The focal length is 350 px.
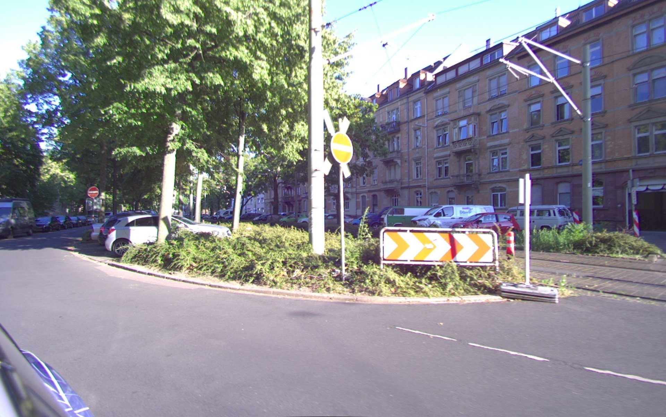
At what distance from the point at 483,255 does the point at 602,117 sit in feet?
89.4

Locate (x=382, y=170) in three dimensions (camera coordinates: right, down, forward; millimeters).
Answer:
(7817, -5128, 49175)

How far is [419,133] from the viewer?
43558 mm

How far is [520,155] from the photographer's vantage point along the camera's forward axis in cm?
3162

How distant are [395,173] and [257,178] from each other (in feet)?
61.0

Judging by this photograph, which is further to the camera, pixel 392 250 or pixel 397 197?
pixel 397 197

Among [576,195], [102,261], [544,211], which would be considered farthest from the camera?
[576,195]

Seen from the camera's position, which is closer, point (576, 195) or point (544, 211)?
point (544, 211)

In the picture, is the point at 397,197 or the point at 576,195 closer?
the point at 576,195

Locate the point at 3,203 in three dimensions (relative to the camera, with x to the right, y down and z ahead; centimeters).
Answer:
(-2227, -27, 2381)

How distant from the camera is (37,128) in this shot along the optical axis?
66.7 ft

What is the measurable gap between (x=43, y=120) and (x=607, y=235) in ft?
88.9

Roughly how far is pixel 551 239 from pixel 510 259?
7705 mm

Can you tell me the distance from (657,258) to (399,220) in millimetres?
14436

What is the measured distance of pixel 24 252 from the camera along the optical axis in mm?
13346

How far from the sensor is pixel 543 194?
29828mm

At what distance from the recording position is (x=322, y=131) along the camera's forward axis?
8.09m

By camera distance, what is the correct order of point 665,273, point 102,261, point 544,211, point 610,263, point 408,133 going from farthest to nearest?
point 408,133
point 544,211
point 102,261
point 610,263
point 665,273

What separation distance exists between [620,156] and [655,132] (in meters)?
2.31

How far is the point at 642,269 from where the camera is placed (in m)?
7.79

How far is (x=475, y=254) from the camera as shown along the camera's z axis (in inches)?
257

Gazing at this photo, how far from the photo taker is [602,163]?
25994mm

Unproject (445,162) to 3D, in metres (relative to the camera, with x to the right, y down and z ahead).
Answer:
(13.45, -5.00, 39.46)
